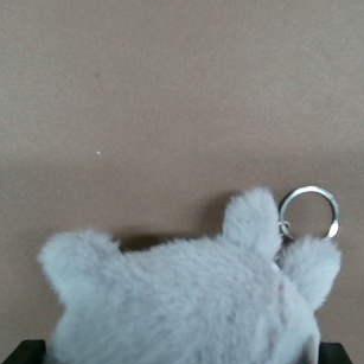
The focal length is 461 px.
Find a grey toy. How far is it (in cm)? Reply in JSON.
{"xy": [184, 345], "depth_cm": 12.7}
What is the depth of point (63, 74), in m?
0.168
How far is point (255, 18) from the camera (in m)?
0.171
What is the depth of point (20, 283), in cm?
17.6
